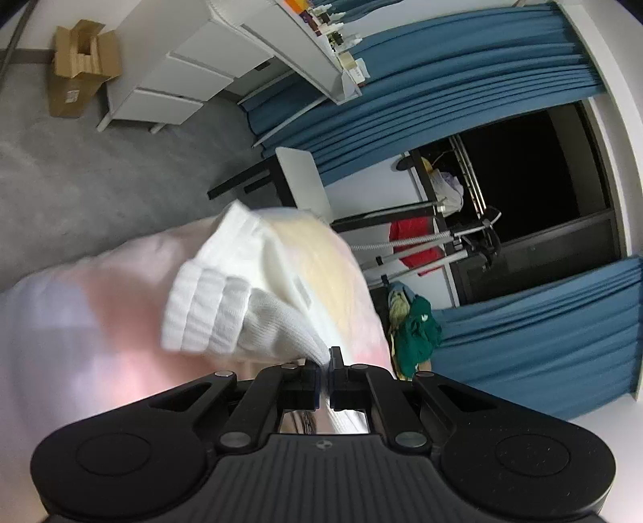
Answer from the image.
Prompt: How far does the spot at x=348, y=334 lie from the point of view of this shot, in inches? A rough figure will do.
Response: About 27in

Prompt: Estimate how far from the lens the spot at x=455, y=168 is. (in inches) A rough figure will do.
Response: About 88in

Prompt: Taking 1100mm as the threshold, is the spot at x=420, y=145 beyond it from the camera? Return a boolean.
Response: True

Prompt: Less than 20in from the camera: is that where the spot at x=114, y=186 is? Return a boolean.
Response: False

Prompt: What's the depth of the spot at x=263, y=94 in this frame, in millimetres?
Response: About 1787mm

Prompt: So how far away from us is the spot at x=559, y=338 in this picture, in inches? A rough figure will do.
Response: About 66in

